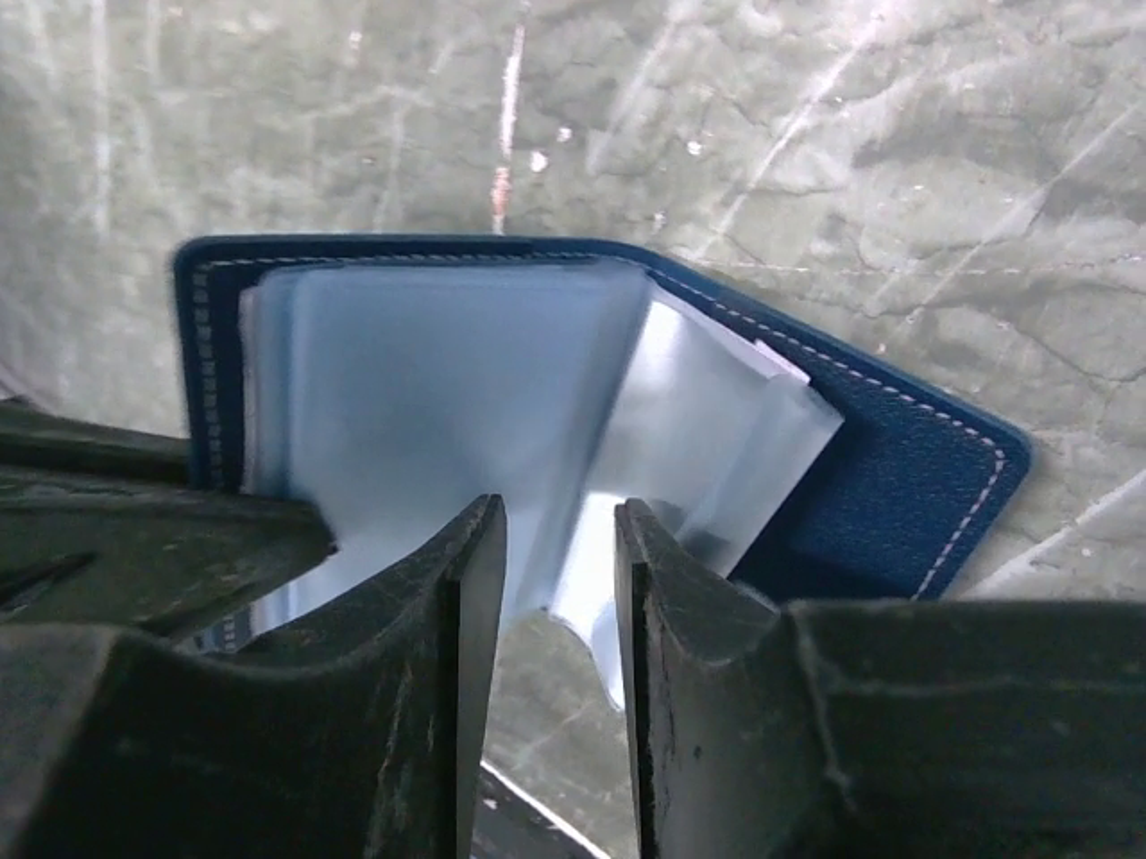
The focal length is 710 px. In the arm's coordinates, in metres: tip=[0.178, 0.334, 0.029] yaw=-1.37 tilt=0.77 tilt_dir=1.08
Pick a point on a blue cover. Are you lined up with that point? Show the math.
Blue cover: at (921, 469)
Where the gripper would land if lowered straight down: (608, 479)
Offset right in the picture ≈ 0.062 m
Offset up in the picture ≈ 0.020 m
Picture right, in the arm's axes = (cos(yaw), sin(yaw)) = (cos(-1.37), sin(-1.37)) = (0.199, -0.980)
Picture up, in the arm's axes = (-sin(yaw), cos(yaw)) = (0.980, 0.199)
Move = offset right · picture right + offset up · picture up = 0.062 · (0.199, -0.980) + 0.020 · (0.980, 0.199) = (0.032, -0.057) m
Goal = tip + move = (0.178, 0.334) + (0.032, -0.057) = (0.210, 0.277) m
Length of the move = √(0.032² + (-0.057)²) = 0.065 m
Lined up (within 0.02 m)? 0.065 ≥ 0.02, so no
